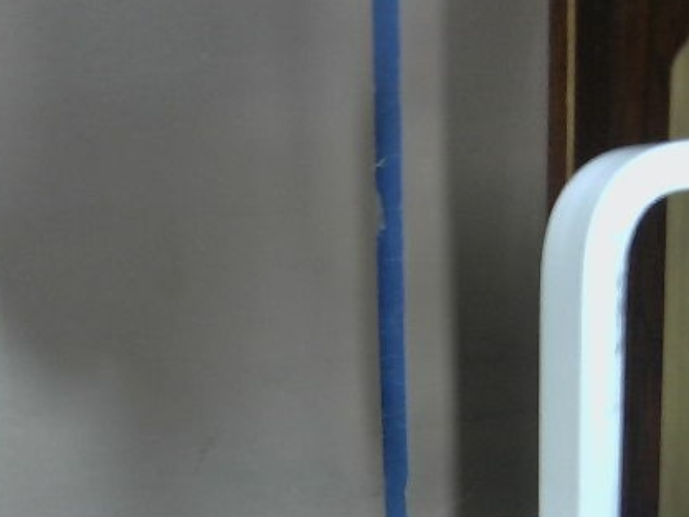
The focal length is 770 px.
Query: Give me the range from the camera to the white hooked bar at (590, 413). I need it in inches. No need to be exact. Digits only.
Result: 5
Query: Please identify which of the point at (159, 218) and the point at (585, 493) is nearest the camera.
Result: point at (585, 493)
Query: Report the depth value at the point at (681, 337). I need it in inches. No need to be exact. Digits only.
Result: 6
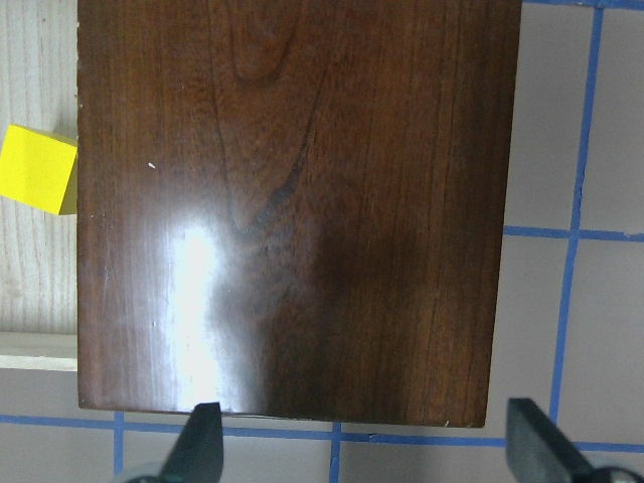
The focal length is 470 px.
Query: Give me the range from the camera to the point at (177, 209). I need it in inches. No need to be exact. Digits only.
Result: 11
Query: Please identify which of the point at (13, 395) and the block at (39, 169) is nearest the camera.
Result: block at (39, 169)
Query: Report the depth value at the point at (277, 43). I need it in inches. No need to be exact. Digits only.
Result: 11
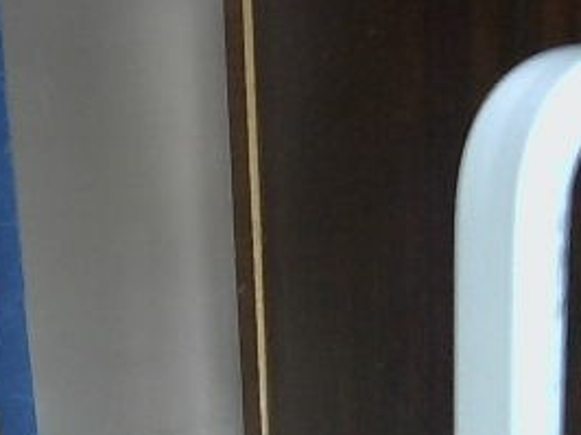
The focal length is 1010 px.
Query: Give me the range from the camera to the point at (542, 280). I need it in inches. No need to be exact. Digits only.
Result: 5
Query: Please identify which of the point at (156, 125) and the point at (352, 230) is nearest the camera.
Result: point at (352, 230)
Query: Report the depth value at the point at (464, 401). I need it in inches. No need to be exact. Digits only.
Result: 5
